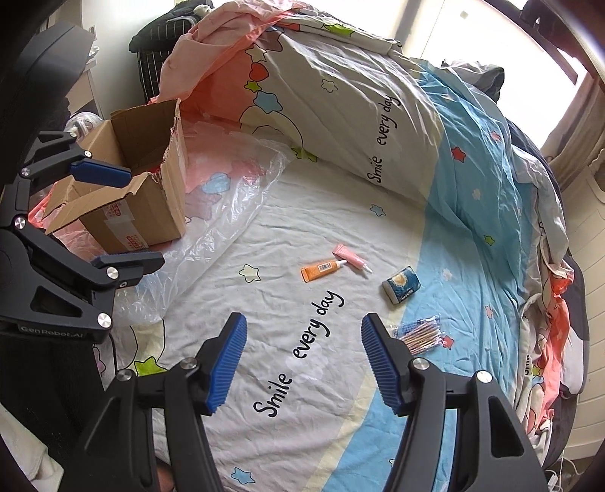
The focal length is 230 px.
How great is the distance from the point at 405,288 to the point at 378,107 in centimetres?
34.4

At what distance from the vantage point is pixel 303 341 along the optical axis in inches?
12.37

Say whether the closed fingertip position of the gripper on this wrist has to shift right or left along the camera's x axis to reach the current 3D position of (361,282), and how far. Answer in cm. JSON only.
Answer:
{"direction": "right", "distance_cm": 9.6}

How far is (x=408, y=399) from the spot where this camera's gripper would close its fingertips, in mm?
78

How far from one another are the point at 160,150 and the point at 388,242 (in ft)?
1.737

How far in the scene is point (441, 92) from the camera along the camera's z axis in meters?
0.342

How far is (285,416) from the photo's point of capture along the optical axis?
0.862 feet

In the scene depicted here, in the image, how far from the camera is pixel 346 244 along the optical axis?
1.321ft

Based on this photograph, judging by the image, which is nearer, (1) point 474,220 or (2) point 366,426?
(2) point 366,426

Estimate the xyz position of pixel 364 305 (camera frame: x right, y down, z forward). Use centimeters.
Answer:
(9.8, 7.5, 35.6)

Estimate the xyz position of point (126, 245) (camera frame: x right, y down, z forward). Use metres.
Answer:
(-0.289, -0.022, 0.297)

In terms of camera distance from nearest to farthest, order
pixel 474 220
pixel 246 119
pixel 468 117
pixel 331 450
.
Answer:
pixel 331 450
pixel 468 117
pixel 474 220
pixel 246 119

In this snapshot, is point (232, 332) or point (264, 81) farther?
point (264, 81)

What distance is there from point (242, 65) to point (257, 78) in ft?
0.163

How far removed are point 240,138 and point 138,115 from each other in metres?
0.236

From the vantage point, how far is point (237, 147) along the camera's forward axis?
1.478 ft

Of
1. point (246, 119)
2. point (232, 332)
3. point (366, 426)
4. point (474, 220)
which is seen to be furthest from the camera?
point (246, 119)

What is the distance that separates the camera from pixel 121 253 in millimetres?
309

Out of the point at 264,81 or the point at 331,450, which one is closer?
the point at 331,450

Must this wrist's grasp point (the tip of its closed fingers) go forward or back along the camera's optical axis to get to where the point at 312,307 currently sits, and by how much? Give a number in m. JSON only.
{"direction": "forward", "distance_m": 0.212}

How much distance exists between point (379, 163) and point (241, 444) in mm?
546

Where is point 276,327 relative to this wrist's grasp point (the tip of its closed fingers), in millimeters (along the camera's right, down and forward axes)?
(-39, 61, 190)

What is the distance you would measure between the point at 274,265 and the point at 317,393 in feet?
0.669

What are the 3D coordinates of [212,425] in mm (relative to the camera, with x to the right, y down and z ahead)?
(-124, 228, 238)

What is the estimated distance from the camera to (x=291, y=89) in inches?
14.96

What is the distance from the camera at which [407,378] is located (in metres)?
0.066

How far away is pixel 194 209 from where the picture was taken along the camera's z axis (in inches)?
15.16
